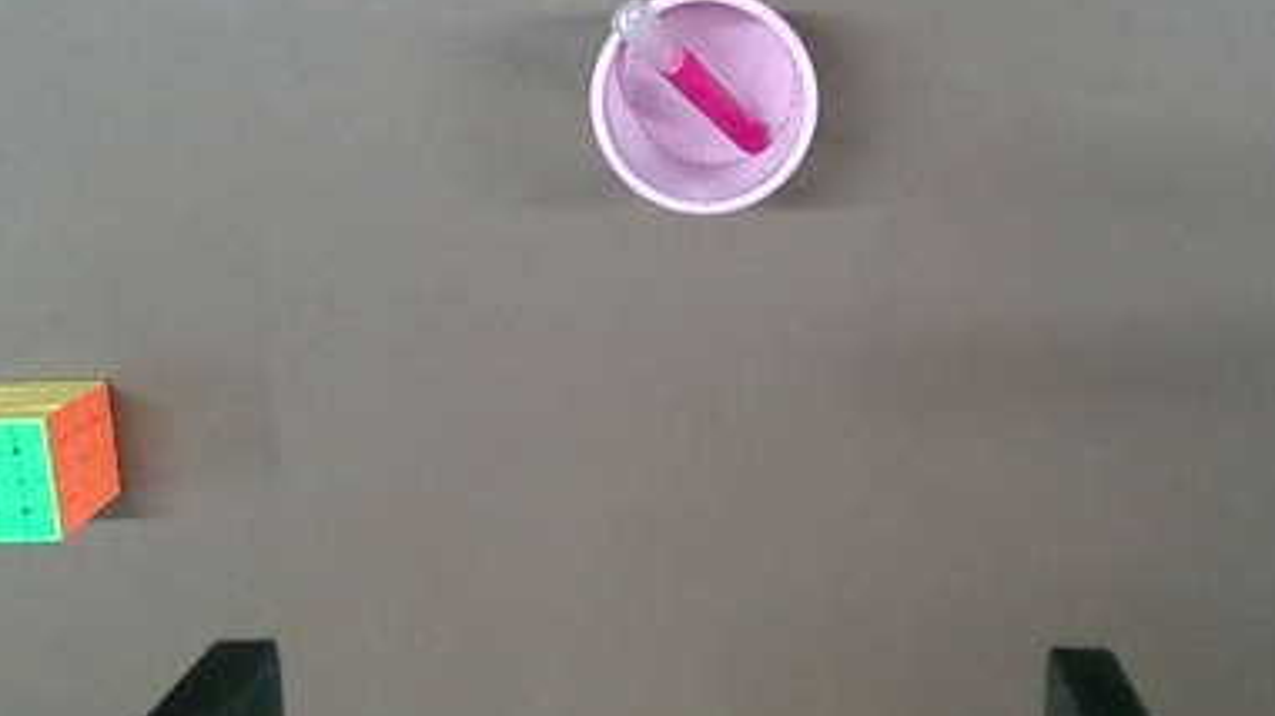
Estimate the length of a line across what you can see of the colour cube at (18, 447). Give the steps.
Physical span ≈ 7.7 cm
Edges: (16, 382), (23, 539)
Span in the image = √((23 - 16)² + (539 - 382)²) = 157 px
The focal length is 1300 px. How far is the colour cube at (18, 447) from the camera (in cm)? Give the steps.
Depth = focal length × physical span / span in the image = 1300 × 7.7 / 157 = 63.8 cm
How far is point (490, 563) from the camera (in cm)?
65.6
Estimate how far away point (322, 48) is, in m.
0.606
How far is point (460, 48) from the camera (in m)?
0.606
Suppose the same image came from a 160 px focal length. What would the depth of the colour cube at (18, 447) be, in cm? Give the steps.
Depth = focal length × physical span / span in the image = 160 × 7.7 / 157 = 7.8 cm
